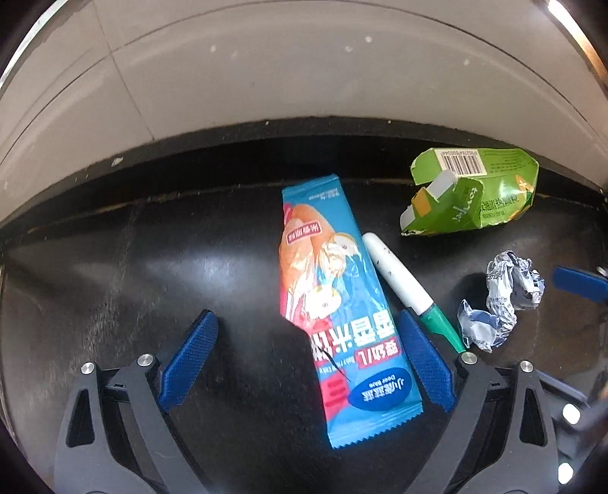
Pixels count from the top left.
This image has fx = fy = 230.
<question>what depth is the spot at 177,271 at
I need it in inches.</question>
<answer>Maybe 5.4 inches.</answer>
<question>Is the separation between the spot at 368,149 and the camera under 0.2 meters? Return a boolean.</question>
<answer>true</answer>
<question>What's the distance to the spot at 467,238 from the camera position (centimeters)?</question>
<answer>Maybe 14.8 centimeters.</answer>
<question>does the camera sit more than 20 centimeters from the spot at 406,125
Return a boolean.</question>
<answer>false</answer>
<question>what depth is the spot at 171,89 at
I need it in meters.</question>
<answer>0.094 meters or so.</answer>
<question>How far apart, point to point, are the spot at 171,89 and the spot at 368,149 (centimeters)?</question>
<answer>My estimate is 12.7 centimeters.</answer>
